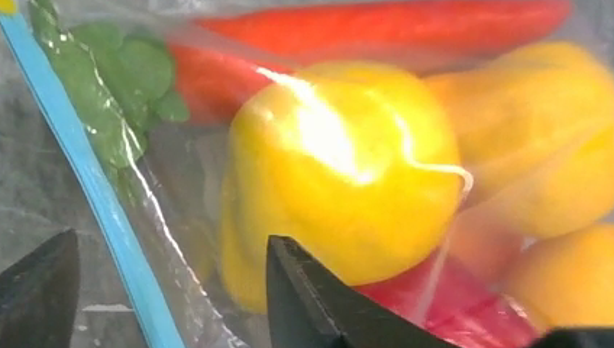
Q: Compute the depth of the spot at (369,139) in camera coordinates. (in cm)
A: 19.6
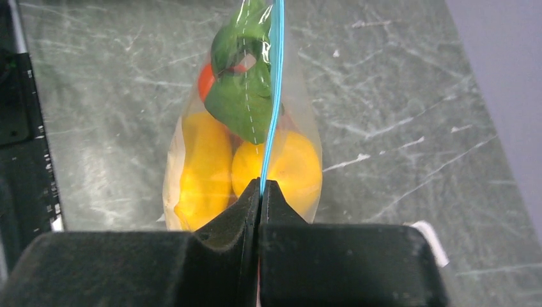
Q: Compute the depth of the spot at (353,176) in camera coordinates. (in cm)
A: 43.3
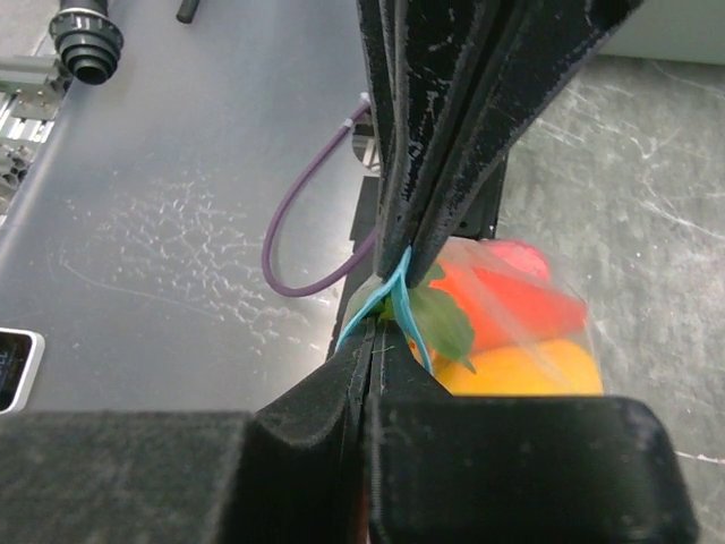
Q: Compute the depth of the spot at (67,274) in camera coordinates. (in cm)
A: 50.2
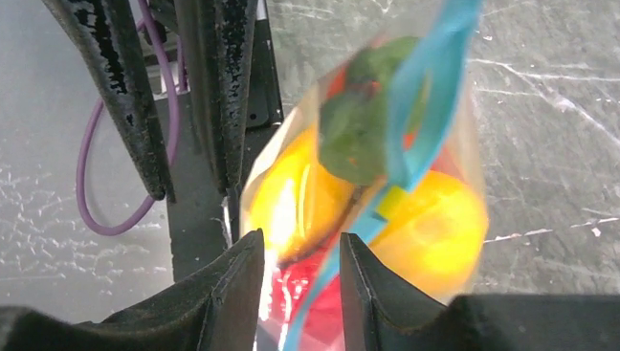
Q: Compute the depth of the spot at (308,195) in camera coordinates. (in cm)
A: 22.4
